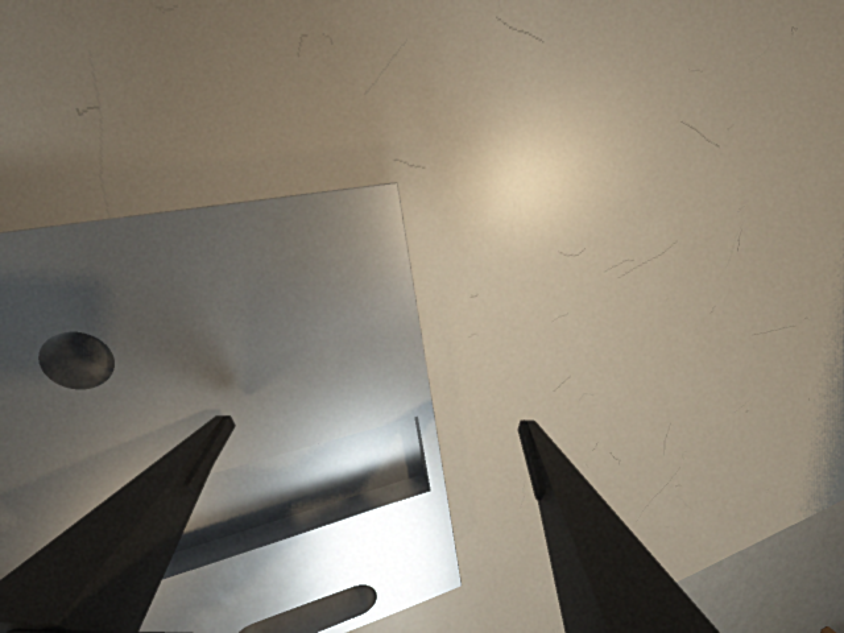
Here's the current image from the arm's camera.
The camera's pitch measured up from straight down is 19°.
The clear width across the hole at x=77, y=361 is 19 mm.
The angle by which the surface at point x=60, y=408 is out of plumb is 90°.
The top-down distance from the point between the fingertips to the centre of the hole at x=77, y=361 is 89 mm.
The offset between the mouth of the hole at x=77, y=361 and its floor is 17 mm.
